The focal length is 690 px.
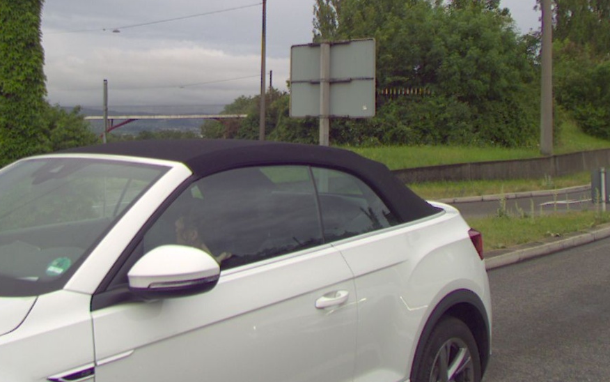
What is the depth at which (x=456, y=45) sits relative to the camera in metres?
34.0

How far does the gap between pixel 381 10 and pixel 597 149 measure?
1306cm

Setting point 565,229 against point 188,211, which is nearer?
point 188,211

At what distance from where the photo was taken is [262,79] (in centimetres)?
4255

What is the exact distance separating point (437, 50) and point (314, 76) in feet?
67.1

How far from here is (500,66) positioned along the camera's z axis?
33.8 meters

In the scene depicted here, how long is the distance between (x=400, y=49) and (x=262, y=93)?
438 inches

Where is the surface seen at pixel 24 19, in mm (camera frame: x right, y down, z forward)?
(-5726, -3380, 13331)

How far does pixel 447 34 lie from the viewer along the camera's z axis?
34270 mm

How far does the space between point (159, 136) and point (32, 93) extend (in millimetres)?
11721

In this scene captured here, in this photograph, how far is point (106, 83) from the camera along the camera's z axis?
15.8 meters

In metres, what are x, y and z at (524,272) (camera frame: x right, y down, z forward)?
(2.61, 0.93, 9.03)

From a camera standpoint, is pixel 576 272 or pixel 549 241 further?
pixel 549 241

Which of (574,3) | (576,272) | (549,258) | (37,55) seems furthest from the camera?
(574,3)

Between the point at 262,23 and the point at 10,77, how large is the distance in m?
30.1

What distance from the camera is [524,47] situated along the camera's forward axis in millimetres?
36113

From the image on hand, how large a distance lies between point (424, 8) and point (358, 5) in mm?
6728

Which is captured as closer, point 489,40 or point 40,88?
point 40,88

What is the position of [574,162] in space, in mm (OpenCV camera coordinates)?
(11762, -1302, 33098)

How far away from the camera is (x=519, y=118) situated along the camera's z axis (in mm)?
34823

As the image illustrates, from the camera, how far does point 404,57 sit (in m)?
34.8

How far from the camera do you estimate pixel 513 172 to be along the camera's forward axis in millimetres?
27383

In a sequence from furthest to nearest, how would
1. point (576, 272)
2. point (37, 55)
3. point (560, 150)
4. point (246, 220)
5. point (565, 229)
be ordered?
1. point (560, 150)
2. point (37, 55)
3. point (565, 229)
4. point (576, 272)
5. point (246, 220)
